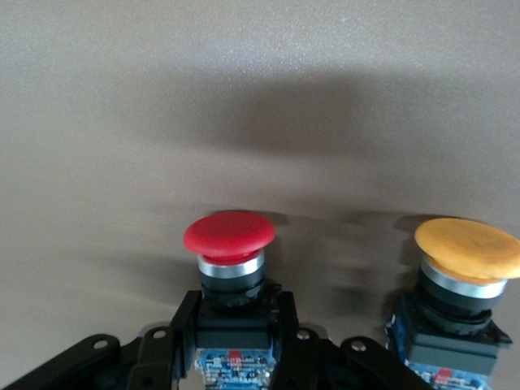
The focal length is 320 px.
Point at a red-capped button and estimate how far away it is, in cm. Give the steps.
Pixel: (226, 237)
Edges: (184, 238), (273, 238)
Apparent span = 273 - 184 = 89 px
Real span ≈ 3.7 cm
Distance = focal length * real span / apparent span = 320 * 3.7 / 89 = 13.3 cm
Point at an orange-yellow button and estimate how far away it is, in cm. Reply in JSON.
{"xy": [474, 249], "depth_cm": 11.6}
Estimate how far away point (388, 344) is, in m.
0.154
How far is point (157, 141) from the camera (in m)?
0.149
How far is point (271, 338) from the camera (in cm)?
13.5
